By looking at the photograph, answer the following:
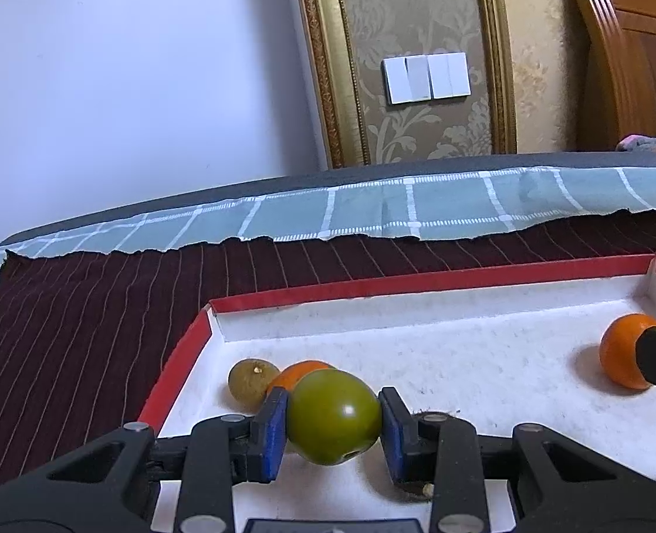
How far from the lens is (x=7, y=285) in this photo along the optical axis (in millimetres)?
458

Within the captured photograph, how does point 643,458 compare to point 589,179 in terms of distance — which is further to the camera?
point 589,179

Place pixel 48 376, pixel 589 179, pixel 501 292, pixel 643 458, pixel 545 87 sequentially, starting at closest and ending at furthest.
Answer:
pixel 643 458
pixel 501 292
pixel 48 376
pixel 589 179
pixel 545 87

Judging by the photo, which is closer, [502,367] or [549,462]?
[549,462]

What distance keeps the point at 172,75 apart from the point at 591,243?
2.570 ft

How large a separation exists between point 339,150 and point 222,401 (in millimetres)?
636

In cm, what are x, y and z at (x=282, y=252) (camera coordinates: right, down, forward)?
(-4.2, -1.3, 40.4)

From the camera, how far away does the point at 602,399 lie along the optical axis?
0.19 metres

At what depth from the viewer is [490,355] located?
24.1 centimetres

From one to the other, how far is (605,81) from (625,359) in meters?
0.90

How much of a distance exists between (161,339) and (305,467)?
0.17 m

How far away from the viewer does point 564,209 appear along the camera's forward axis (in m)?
0.41

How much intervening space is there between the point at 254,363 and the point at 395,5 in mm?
744

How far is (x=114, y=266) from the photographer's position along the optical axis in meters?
0.45

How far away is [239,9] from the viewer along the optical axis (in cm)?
74.2

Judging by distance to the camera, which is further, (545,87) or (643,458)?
(545,87)

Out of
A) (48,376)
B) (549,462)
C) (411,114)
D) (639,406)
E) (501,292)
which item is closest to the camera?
(549,462)

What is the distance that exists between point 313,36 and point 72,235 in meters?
0.52

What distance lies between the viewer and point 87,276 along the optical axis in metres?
0.44

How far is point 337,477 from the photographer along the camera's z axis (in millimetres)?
190

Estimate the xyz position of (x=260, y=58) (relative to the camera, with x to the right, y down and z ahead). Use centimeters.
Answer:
(-13.4, -41.2, 79.4)

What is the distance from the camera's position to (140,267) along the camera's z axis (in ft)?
1.42

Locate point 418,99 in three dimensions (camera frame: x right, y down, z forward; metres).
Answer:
(0.171, -0.322, 0.791)
